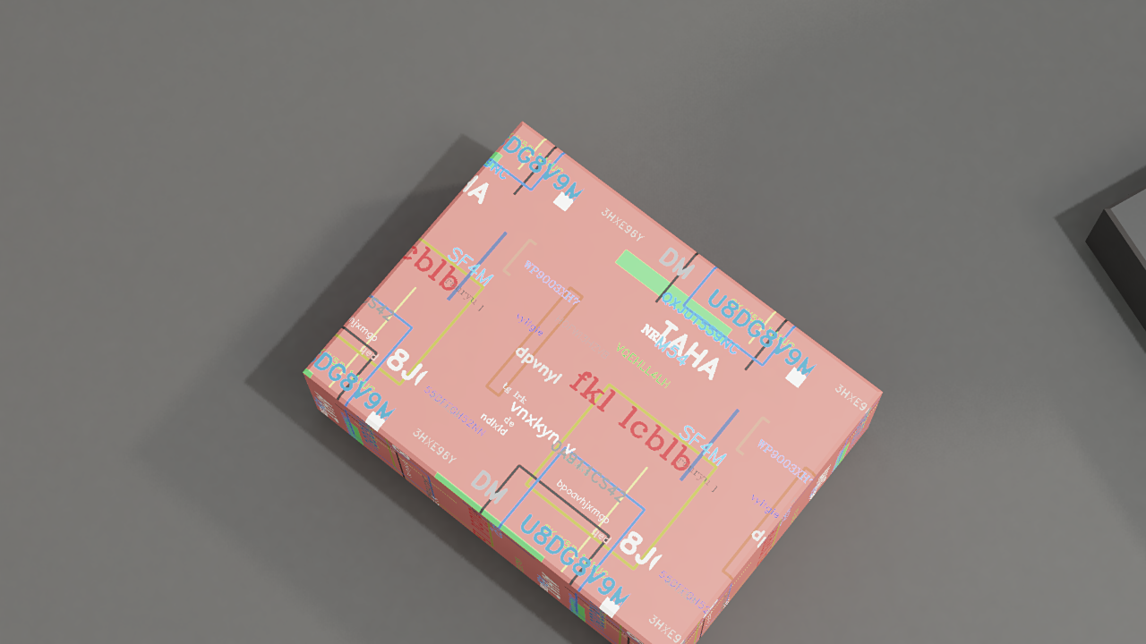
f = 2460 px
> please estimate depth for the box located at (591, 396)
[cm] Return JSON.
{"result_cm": 46.3}
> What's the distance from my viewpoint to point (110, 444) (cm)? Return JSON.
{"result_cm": 48.9}
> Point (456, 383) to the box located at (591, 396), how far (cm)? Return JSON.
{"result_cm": 2.6}
